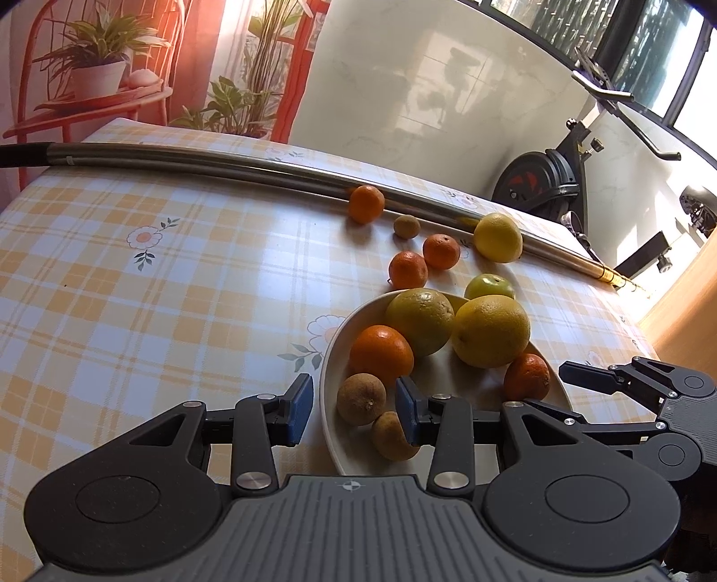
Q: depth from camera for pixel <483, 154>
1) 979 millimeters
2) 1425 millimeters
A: 2)
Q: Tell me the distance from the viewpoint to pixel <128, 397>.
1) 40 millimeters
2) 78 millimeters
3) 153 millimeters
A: 3)
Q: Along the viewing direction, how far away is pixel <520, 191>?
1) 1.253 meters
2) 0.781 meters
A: 1)
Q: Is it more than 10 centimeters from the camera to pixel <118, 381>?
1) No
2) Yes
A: 2)
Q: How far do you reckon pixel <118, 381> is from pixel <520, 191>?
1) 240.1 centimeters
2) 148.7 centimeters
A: 2)
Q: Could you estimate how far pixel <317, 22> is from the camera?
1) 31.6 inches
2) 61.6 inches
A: 1)
